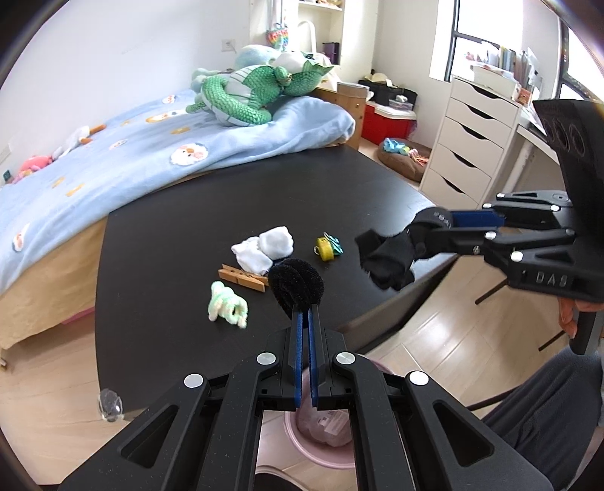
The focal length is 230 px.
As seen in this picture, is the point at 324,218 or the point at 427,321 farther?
the point at 427,321

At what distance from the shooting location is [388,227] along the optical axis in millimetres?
336

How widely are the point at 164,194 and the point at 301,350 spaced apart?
0.434 meters

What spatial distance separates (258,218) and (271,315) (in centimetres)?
15.9

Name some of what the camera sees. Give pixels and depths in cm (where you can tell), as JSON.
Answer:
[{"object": "counter", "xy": [189, 227], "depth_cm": 32.3}, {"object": "black fuzzy ring", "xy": [296, 285]}, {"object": "white sock", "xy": [264, 249], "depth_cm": 25.7}]

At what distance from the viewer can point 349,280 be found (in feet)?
0.884

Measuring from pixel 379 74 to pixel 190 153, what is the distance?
1723 mm

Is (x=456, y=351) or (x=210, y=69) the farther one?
(x=210, y=69)

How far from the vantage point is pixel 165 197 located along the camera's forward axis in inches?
14.81

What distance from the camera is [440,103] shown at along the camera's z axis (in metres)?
1.186

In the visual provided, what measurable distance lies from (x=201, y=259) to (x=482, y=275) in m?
1.016

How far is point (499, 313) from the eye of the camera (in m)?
0.649

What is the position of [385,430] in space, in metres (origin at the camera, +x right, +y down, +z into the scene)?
(0.021, 0.045, 0.046)

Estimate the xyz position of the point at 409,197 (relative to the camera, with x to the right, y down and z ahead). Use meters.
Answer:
(0.196, -0.111, 0.398)

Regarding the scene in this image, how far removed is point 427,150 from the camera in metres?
1.386

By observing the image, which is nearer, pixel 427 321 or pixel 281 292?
pixel 281 292

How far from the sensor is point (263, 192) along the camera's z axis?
385 millimetres

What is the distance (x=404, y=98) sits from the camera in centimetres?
125.7
